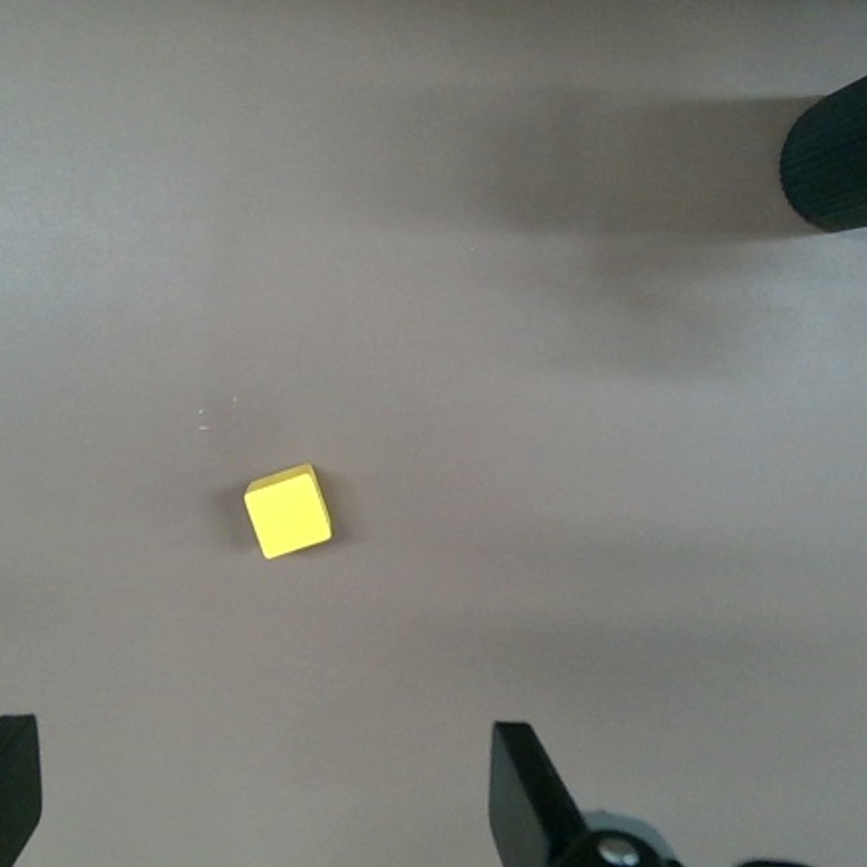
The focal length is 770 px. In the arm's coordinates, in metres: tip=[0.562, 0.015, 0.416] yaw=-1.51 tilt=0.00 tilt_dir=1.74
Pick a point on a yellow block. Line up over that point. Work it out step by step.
Yellow block: at (285, 502)
Going straight down, the gripper lands at: (304, 484)
Gap right in the image ≈ -0.014 m
Gap up in the image ≈ -0.012 m
Image right, in the arm's axes = (cos(yaw), sin(yaw)) = (cos(-1.51), sin(-1.51)) = (0.061, -0.998)
Image up, in the arm's axes = (-sin(yaw), cos(yaw)) = (0.998, 0.061)
Move = gap right × image right + gap up × image up = -0.014 × (0.061, -0.998) + (-0.012) × (0.998, 0.061) = (-0.013, 0.013) m
Goal = tip + move = (0.562, 0.015) + (-0.013, 0.013) = (0.549, 0.028) m
Length of the move = √((-0.013)² + 0.013²) = 0.018 m
Lined up before the move (within 0.02 m)? 0.018 < 0.02, so yes
